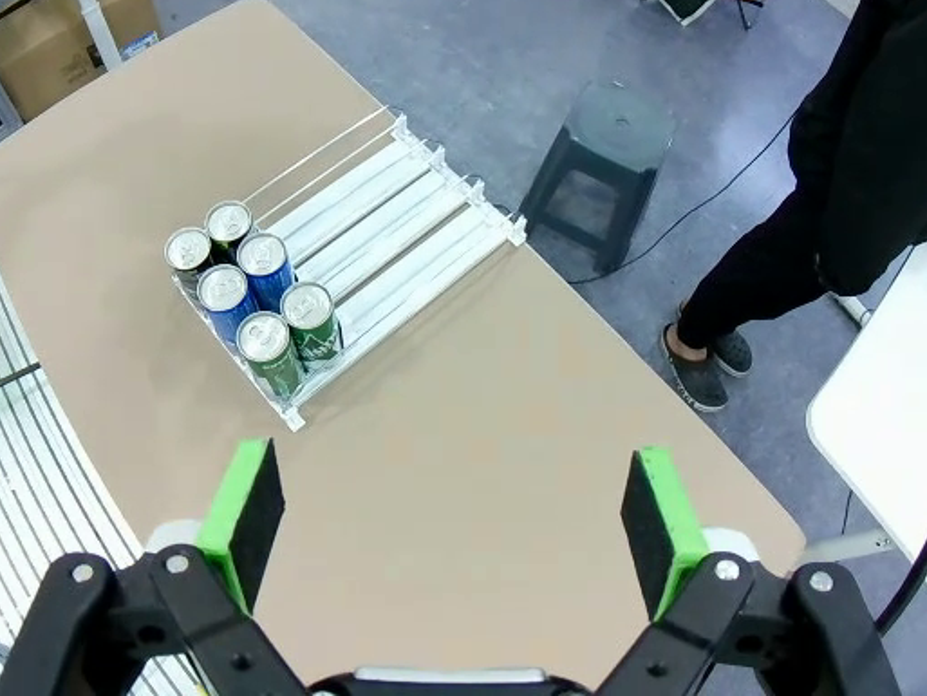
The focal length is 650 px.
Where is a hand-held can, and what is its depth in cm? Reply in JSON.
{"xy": [264, 335], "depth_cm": 60.3}
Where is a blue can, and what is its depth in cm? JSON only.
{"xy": [223, 290], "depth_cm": 62.2}
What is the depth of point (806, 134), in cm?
91.2
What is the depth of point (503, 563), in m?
0.649
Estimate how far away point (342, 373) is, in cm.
73.9
